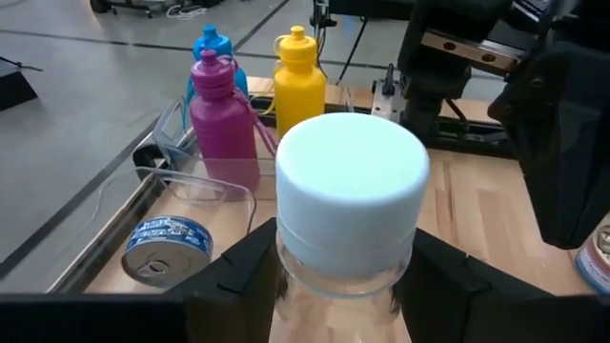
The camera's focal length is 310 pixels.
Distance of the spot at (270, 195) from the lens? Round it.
about 0.44 metres

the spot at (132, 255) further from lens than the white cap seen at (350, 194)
yes

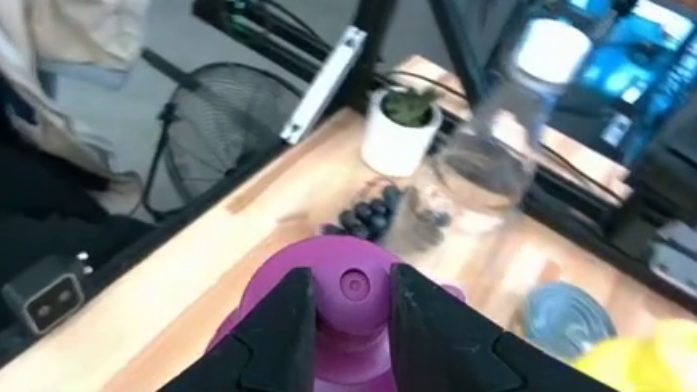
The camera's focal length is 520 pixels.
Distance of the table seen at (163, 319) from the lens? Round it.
about 0.43 metres

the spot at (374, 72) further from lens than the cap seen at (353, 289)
yes

